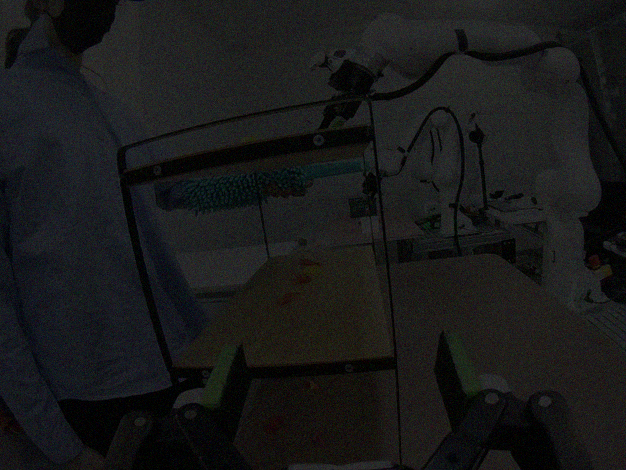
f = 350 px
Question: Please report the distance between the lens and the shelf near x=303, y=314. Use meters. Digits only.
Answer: 0.380

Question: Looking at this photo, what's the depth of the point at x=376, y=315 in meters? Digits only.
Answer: 0.350

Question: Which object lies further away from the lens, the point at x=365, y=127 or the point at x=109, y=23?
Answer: point at x=109, y=23

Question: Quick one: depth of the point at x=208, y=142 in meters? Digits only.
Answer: 2.728

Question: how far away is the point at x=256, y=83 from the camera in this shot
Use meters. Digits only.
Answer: 3.436

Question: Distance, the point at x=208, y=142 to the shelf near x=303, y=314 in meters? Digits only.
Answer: 2.642

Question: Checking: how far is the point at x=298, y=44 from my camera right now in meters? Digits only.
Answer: 3.314

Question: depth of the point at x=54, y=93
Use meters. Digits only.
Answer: 0.395

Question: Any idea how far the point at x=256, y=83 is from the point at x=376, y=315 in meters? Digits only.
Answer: 3.591

